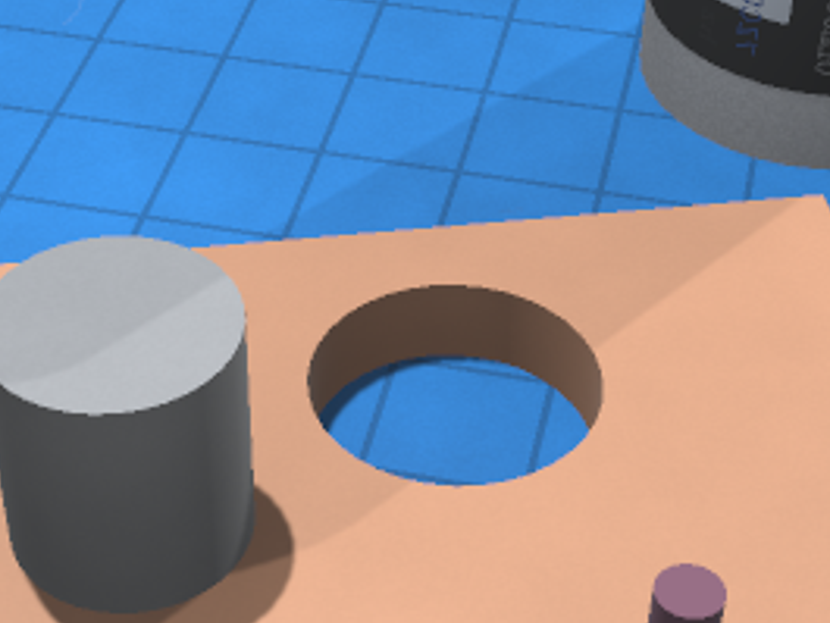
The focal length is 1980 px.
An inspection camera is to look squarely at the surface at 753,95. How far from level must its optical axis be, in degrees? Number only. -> 1
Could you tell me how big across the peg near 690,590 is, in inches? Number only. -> 0.3
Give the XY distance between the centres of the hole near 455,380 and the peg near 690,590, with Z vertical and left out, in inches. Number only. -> 2.5
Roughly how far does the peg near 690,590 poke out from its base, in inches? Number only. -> 0.8
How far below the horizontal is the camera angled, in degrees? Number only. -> 41
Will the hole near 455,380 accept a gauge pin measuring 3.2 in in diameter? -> no
